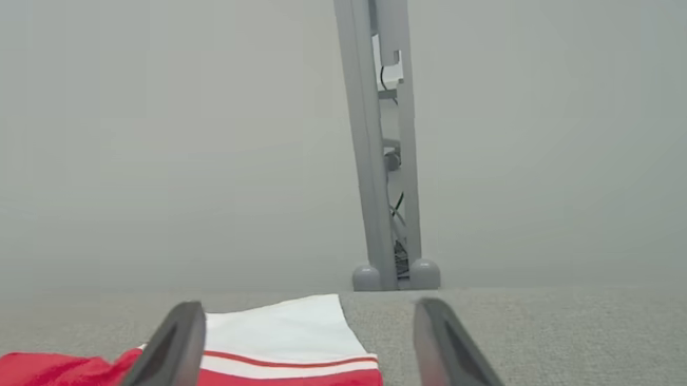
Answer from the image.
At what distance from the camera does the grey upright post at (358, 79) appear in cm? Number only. 62.0
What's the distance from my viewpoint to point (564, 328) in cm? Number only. 32.6
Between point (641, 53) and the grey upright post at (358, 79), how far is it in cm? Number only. 28.9
